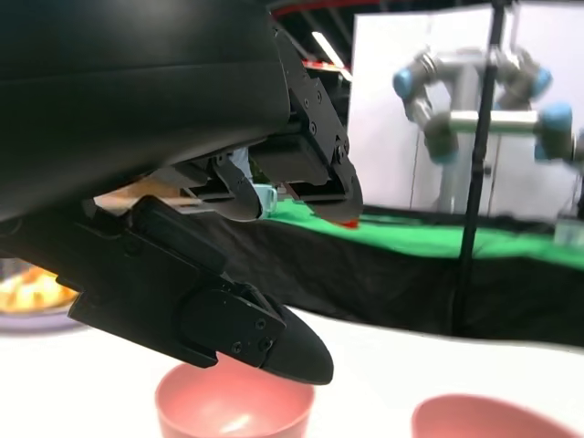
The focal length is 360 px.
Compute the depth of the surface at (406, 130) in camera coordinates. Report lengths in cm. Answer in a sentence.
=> In this image, the depth of the surface at (406, 130) is roughly 218.4 cm.
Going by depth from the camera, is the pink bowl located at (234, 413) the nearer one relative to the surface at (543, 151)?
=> yep
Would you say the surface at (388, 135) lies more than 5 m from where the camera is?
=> nope
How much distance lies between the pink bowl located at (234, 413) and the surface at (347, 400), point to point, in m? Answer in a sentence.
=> The distance separating the pink bowl located at (234, 413) and the surface at (347, 400) is roughly 0.117 m.
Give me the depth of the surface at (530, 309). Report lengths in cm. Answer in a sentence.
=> The range from the camera to the surface at (530, 309) is 78.1 cm.
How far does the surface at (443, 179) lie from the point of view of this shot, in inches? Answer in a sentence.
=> Along the camera's viewing axis, the surface at (443, 179) is 72.5 in out.
